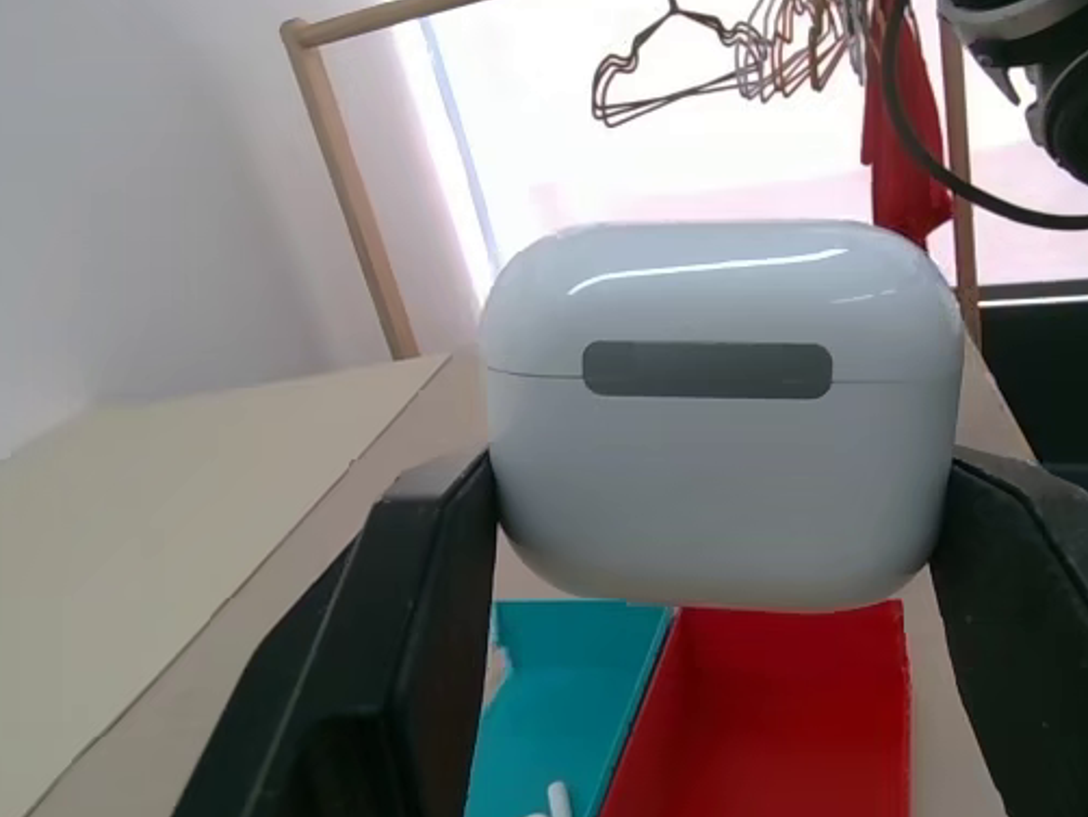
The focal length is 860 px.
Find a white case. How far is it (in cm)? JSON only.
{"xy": [685, 458], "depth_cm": 8.9}
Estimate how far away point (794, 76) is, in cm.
107.7
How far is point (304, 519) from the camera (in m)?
0.535
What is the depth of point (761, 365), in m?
0.085
